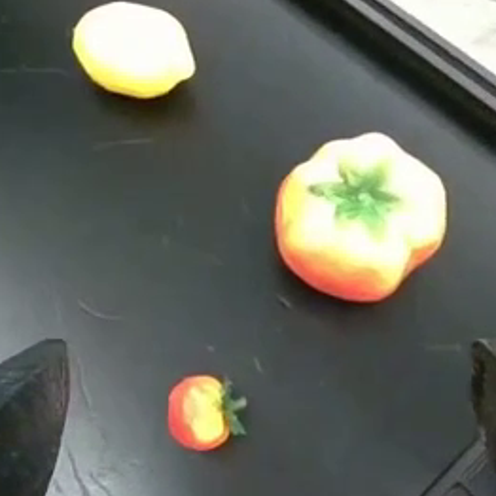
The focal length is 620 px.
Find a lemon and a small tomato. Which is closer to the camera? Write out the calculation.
Lemon: pixel (133, 48), depth ≈ 33.5 cm
Small tomato: pixel (199, 411), depth ≈ 28.2 cm
Comparison: 28.2 < 33.5
Closer: small tomato
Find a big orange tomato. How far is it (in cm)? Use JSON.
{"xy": [360, 216], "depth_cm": 27.7}
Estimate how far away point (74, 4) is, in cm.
39.7
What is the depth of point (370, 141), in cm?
29.4
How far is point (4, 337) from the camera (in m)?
0.325
